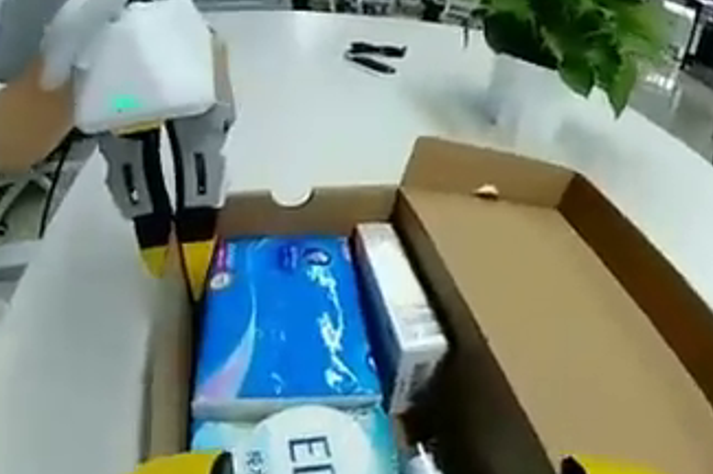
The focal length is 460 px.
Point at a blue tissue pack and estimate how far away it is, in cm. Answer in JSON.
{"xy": [284, 341], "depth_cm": 24.0}
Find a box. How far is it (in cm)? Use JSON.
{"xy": [591, 352], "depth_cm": 23.6}
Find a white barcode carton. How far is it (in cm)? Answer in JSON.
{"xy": [411, 341], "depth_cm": 24.3}
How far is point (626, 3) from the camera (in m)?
0.55
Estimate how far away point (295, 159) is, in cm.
53.7
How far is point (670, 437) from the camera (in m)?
0.20
